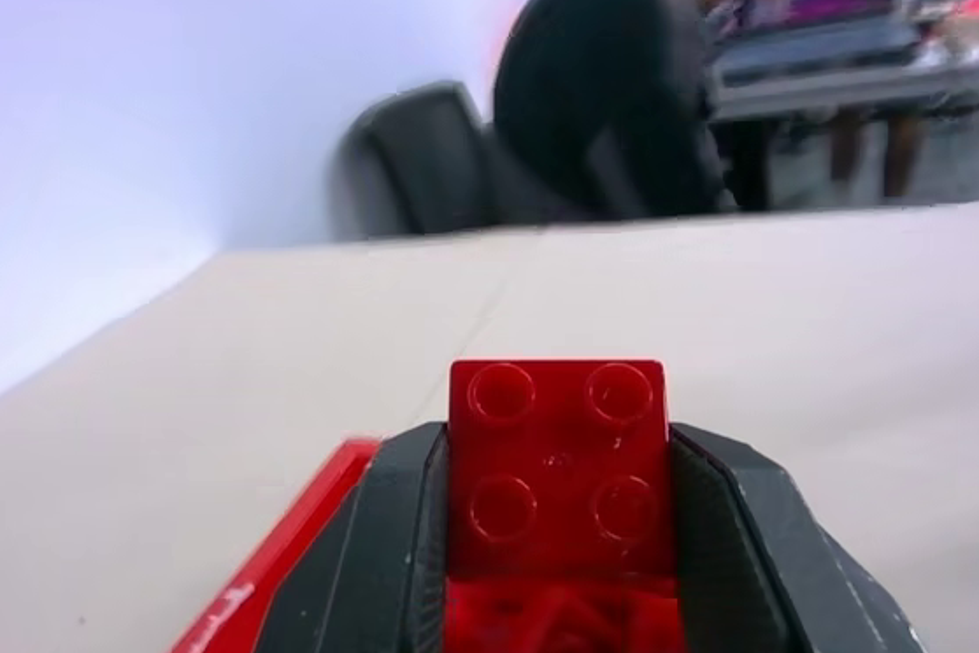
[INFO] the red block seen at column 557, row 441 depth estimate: 9.5 cm
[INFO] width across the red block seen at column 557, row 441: 2.9 cm
